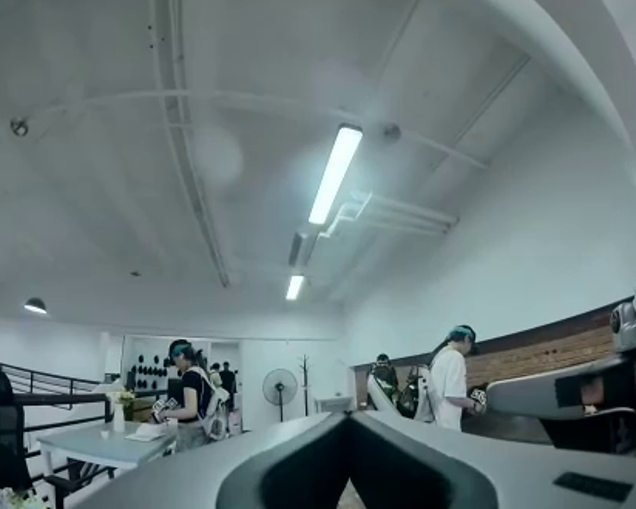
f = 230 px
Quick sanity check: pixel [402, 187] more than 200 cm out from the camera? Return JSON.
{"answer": true}

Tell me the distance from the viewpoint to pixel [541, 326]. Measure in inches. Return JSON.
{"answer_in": 53.9}

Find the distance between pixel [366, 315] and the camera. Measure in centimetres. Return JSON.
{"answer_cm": 441.6}

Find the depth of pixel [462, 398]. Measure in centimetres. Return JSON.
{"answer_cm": 117.3}

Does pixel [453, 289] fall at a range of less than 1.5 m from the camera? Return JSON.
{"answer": false}

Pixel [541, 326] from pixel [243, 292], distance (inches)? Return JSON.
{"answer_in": 223.0}

